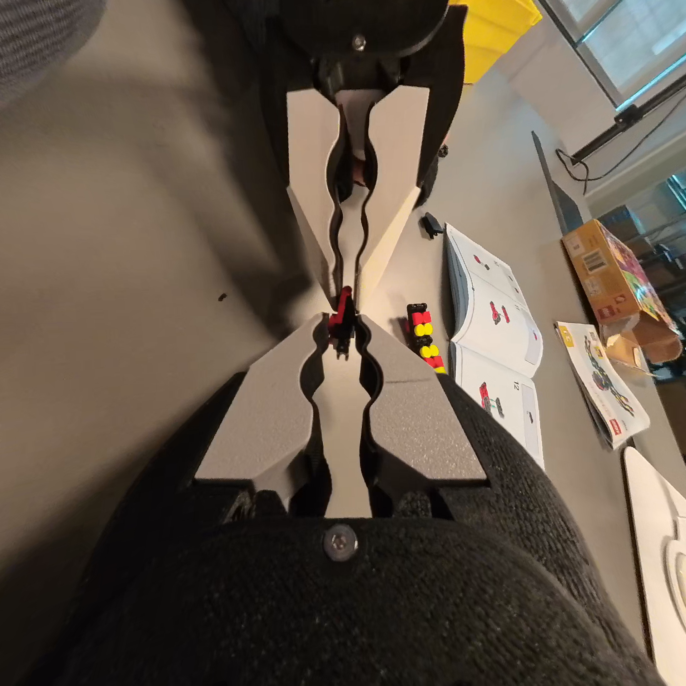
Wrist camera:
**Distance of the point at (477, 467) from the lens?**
approx. 6.6 cm

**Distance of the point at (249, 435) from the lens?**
approx. 7.4 cm

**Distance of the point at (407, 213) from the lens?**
approx. 13.5 cm

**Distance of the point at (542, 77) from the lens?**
approx. 229.1 cm

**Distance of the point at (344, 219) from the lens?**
approx. 21.1 cm

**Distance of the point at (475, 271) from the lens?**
approx. 25.2 cm

